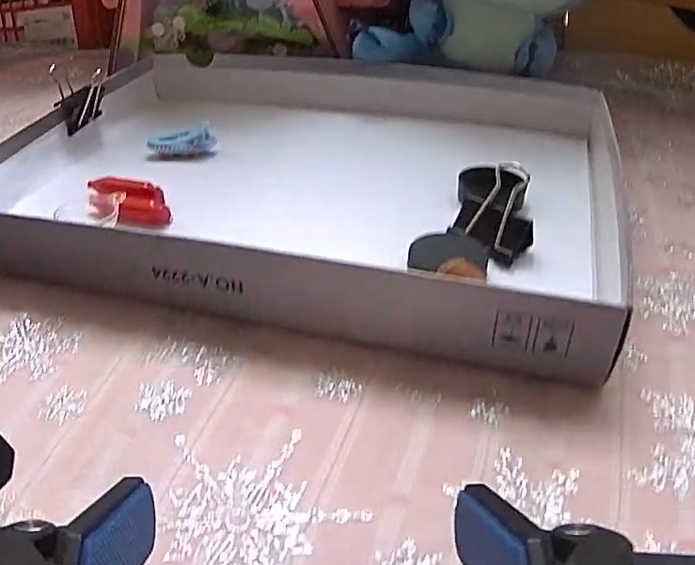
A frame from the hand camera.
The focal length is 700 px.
Q1. depth from camera for the spot at pixel x=568, y=156
No need to be exact. Reply in plain English.
A1. Estimated at 0.39 metres.

Q2. delta depth the spot at pixel x=195, y=80 vs the spot at pixel x=680, y=181? No need to be exact. Reply in plain English.
A2. That's about 0.09 metres.

Q3. What distance is the spot at pixel x=146, y=438 from the camera at? No need to be exact. Reply in plain English.
A3. 0.22 metres, roughly.

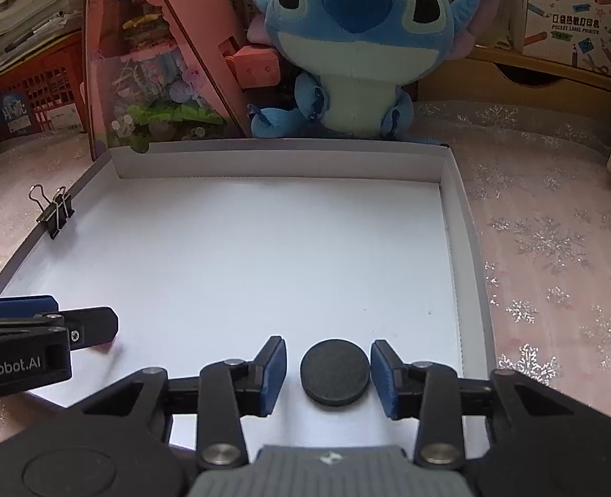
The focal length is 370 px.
Q4. depth from camera for the spot at pixel x=83, y=418
No need to be exact. Reply in plain English.
A4. Estimated at 0.06 metres.

Q5. What distance is the spot at pixel x=311, y=356 from the camera at? No need to be exact. Reply in plain English.
A5. 0.18 metres, roughly.

